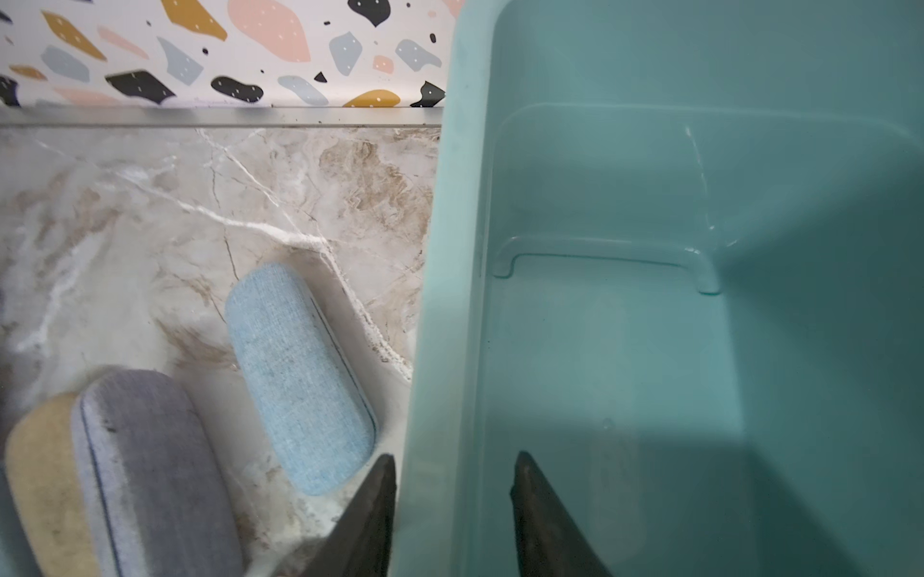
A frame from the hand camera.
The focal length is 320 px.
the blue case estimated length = 154mm
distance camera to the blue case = 213mm
